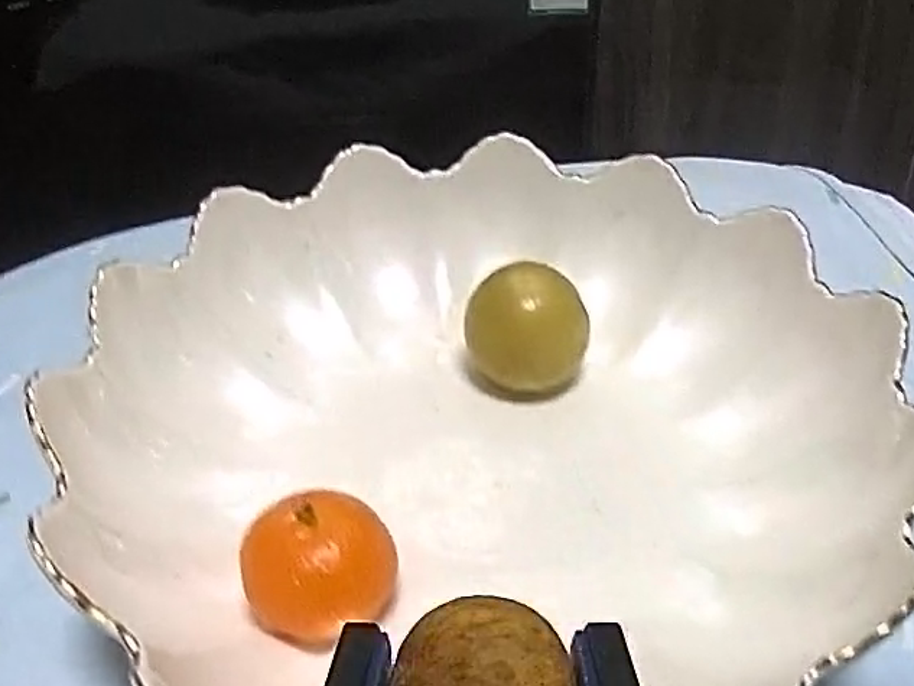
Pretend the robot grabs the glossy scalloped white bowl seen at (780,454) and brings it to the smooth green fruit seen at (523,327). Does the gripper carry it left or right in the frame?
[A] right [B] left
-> [B] left
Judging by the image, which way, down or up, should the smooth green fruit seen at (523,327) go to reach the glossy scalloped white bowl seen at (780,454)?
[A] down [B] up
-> [A] down
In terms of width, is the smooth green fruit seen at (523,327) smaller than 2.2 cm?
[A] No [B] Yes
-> [A] No
